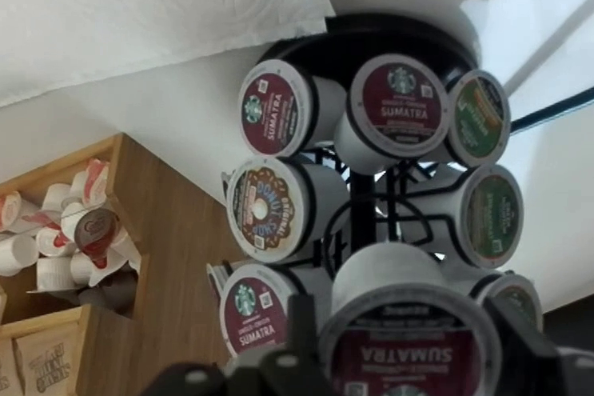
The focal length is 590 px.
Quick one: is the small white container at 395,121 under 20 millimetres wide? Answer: no
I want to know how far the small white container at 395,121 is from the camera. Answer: 265 millimetres
